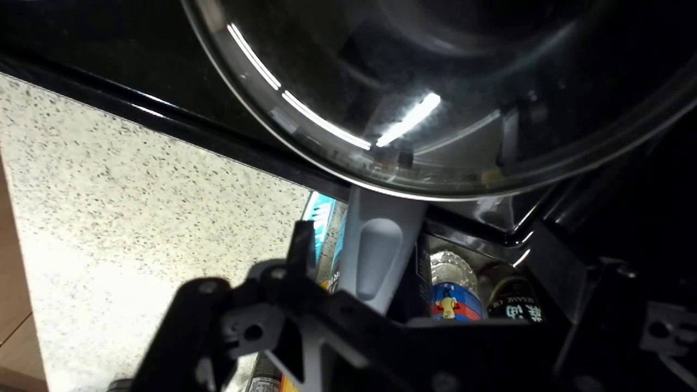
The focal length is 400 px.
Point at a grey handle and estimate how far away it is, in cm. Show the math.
Location: (383, 216)
Edges: (343, 244), (408, 259)
Span in pixels = sqrt((408 - 343)**2 + (259 - 244)**2) = 67 px
True span ~ 3.5 cm
Depth = focal length * true span / span in pixels = 400 * 3.5 / 67 = 20.9 cm
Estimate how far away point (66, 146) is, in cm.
37.3
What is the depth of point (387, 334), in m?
0.084
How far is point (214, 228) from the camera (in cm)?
41.3
